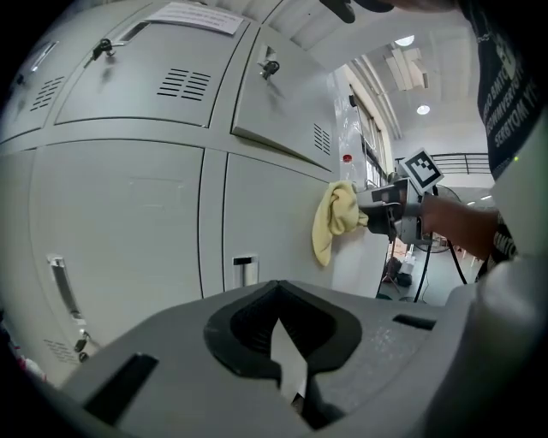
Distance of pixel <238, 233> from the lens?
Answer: 18.0 centimeters.
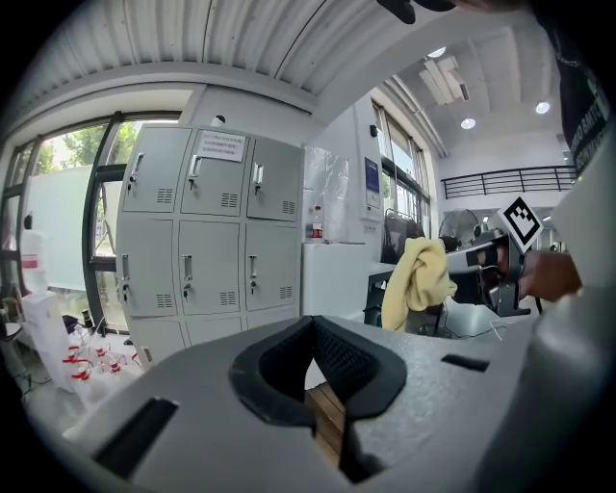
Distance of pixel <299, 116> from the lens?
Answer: 125.1 centimeters.
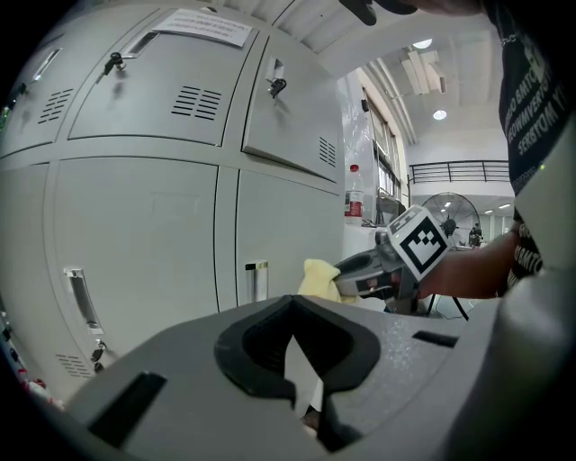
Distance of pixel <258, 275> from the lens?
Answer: 22.9 centimeters.
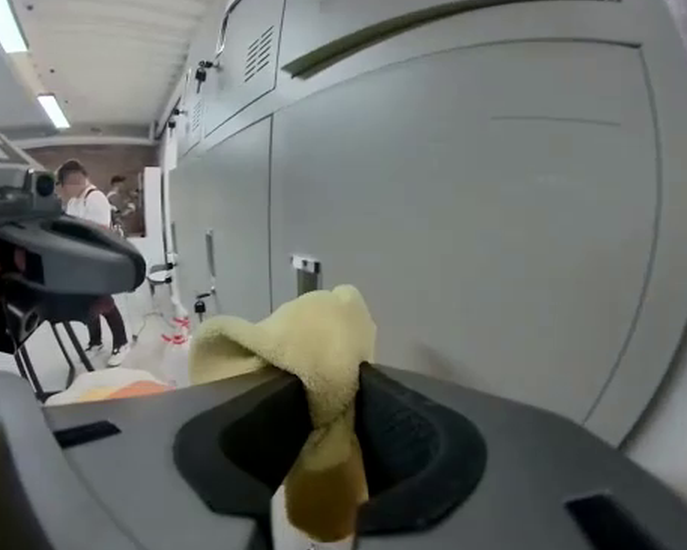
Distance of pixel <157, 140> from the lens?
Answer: 306.1 centimeters.
